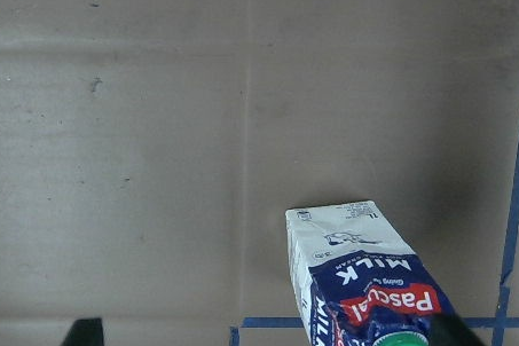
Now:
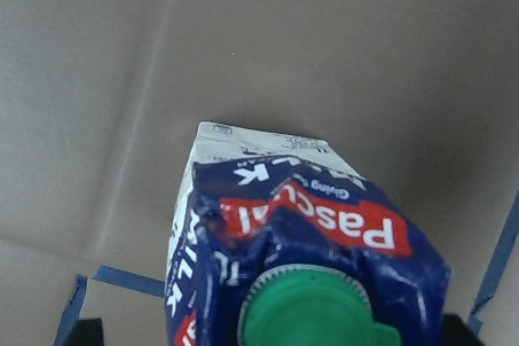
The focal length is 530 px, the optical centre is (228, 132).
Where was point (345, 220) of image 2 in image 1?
[405, 298]
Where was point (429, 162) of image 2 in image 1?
[445, 194]
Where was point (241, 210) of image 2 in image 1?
[353, 307]
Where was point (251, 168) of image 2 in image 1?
[345, 270]
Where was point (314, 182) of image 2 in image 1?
[384, 279]
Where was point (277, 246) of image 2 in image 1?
[379, 328]
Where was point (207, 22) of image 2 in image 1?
[274, 146]
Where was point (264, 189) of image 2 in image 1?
[358, 287]
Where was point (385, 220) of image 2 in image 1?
[425, 292]
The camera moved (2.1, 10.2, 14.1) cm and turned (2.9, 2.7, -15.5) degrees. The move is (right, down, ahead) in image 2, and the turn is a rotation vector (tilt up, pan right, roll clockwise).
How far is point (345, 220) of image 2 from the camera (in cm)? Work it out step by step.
Same point in image 1: (405, 298)
Lens distortion: small
Without the rotation = (405, 298) rotated by (-2.9, -2.7, 15.5) degrees = (327, 364)
Parallax in y = 364 − 220 = 144 px
Pixels from centre = 364 − 132 = 232 px
Depth = (focal length × move down − pixels from centre × move ahead) / parallax = (530 × 10.2 − 232 × 14.1) / 144 = (5406 − 3271.2) / 144 = 2134.8 / 144 = 14.8 cm
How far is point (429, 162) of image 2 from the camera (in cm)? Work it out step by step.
Same point in image 1: (445, 194)
Lens distortion: small
Without the rotation = (445, 194) rotated by (-2.9, -2.7, 15.5) degrees = (391, 272)
Parallax in y = 272 − 162 = 110 px
Pixels from centre = 272 − 132 = 140 px
Depth = (focal length × move down − pixels from centre × move ahead) / parallax = (530 × 10.2 − 140 × 14.1) / 110 = (5406 − 1974) / 110 = 3432 / 110 = 31.2 cm
